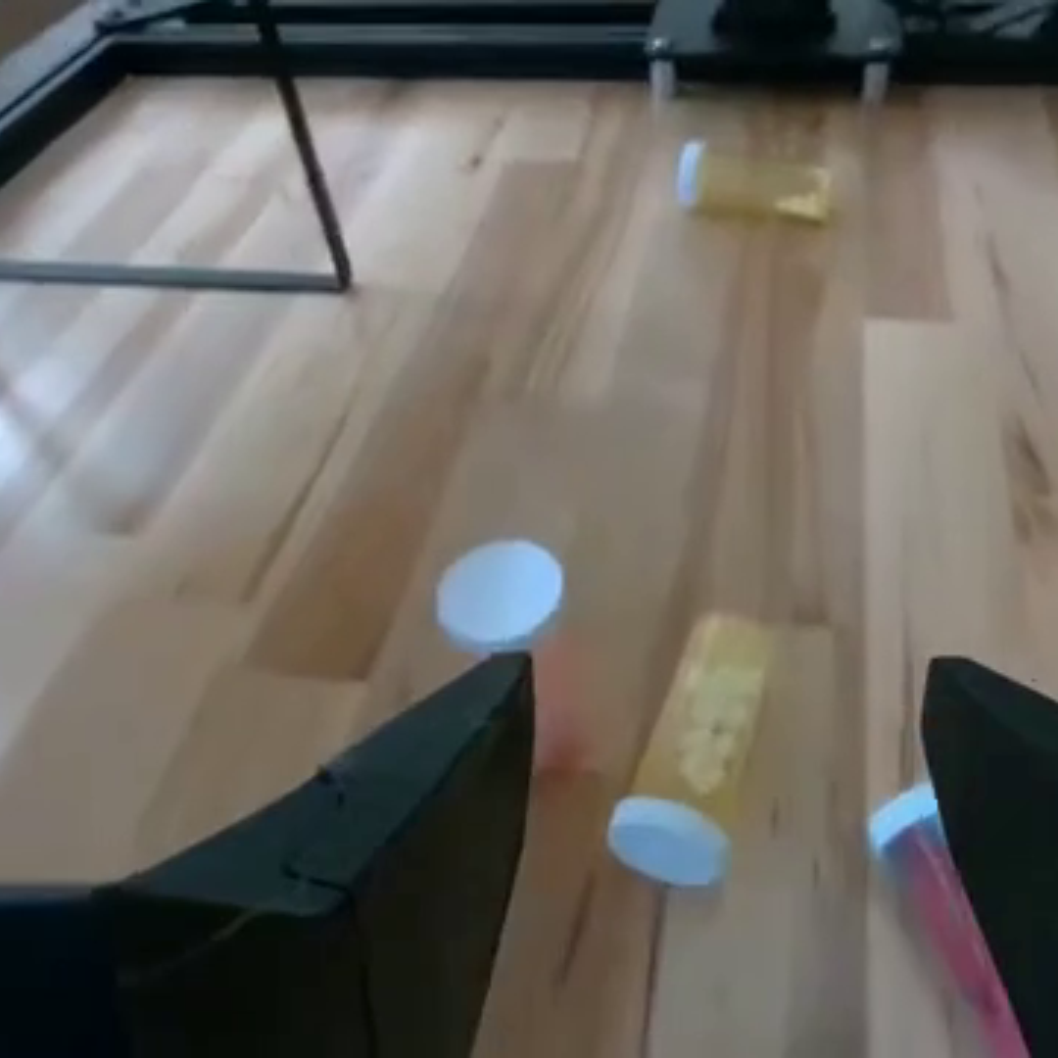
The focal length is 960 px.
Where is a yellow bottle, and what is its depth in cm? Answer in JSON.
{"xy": [671, 821], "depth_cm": 20.1}
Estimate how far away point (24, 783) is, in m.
0.24
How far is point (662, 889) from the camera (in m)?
0.21
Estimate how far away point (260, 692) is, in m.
0.25
